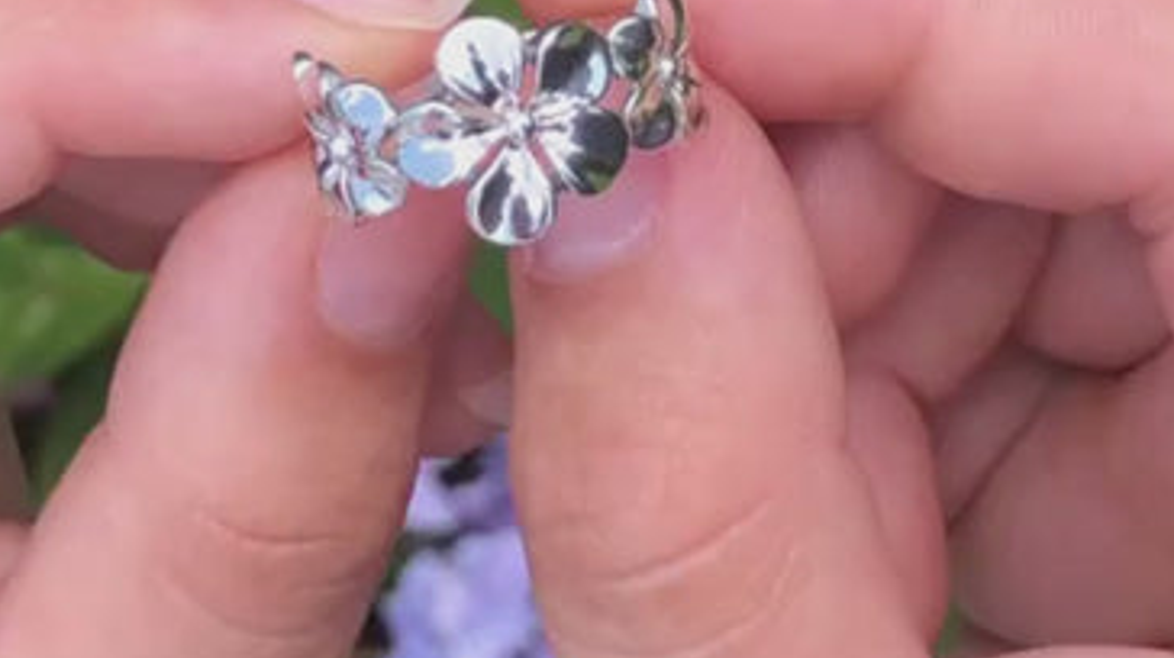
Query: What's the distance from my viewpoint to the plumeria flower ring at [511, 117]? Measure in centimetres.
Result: 22.9 centimetres
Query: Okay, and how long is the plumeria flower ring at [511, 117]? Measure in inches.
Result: 0.8 inches
